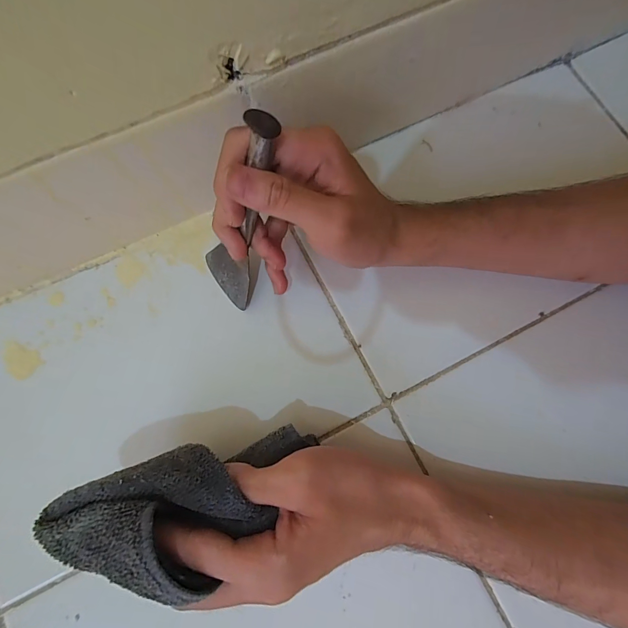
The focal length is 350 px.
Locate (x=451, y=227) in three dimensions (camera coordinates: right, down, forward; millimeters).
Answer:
(88, -55, 222)

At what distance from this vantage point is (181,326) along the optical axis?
27.6 centimetres

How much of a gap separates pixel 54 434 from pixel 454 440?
29.1 centimetres

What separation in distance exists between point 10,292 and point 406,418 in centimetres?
32.5

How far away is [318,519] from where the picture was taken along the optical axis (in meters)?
0.177

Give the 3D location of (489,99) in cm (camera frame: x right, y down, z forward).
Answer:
(15.6, -18.9, 30.7)

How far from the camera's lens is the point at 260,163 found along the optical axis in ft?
0.583

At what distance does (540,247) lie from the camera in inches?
9.08

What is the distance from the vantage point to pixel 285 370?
265 mm

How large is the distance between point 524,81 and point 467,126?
71 millimetres

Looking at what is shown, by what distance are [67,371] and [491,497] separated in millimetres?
308

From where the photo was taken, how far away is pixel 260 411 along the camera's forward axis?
25.7 centimetres

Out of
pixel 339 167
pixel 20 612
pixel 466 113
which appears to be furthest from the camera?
pixel 466 113

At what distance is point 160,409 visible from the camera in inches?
10.22

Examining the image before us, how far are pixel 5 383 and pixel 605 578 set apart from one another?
407 mm

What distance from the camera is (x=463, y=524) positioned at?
0.632 ft

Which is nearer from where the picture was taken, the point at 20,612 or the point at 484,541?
the point at 484,541

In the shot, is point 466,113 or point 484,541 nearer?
point 484,541

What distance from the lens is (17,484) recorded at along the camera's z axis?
0.242 metres

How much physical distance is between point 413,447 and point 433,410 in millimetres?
31

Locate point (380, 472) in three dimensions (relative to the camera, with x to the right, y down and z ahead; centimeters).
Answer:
(3.8, 9.1, 20.0)

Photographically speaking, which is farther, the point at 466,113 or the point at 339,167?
the point at 466,113

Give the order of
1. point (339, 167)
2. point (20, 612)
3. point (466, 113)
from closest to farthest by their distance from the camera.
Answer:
point (339, 167) < point (20, 612) < point (466, 113)
